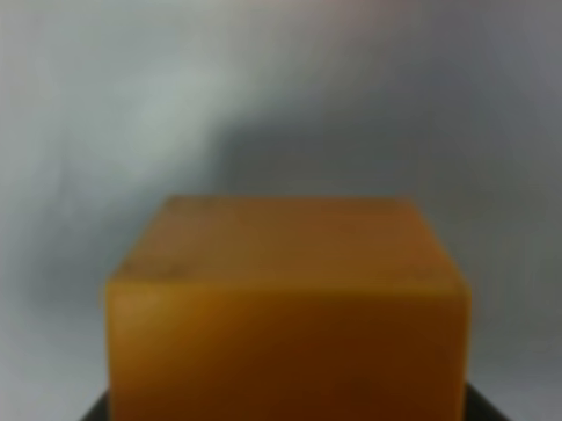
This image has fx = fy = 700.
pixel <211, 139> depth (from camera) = 6 inches.
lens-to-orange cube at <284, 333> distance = 3 inches.
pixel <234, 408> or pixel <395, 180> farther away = Pixel <395, 180>.
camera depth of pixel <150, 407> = 3 inches.
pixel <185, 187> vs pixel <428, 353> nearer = Pixel <428, 353>.
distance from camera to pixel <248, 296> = 3 inches.
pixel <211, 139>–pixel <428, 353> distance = 3 inches.
